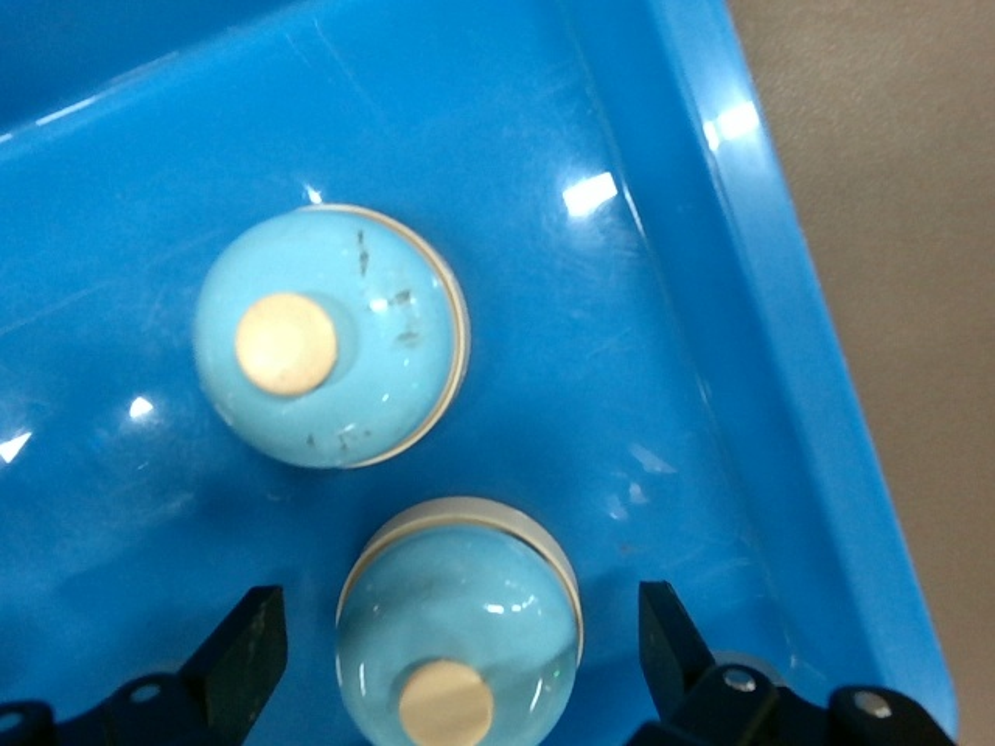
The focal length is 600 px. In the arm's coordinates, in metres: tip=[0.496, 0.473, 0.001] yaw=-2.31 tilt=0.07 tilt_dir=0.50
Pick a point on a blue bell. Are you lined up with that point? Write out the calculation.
Blue bell: pixel (459, 625)
Spot straight below the gripper: (461, 594)
Offset right in the image ~ 0.004 m
Offset up in the image ~ 0.008 m, after correcting for the viewing angle (in raw pixels, the point is below the landing spot)
Image right, in the arm's axes = (cos(yaw), sin(yaw)) = (cos(-2.31), sin(-2.31)) = (-0.674, -0.739)
Image up, in the arm's axes = (-sin(yaw), cos(yaw)) = (0.739, -0.674)
Move = offset right * image right + offset up * image up = 0.004 * (-0.674, -0.739) + 0.008 * (0.739, -0.674) = (0.003, -0.008) m
Target = tip + move = (0.496, 0.473) + (0.003, -0.008) = (0.499, 0.465) m
Distance to move = sqrt(0.003**2 + (-0.008)**2) = 0.009 m
Lined up (within 0.02 m)? 0.009 < 0.02, so yes
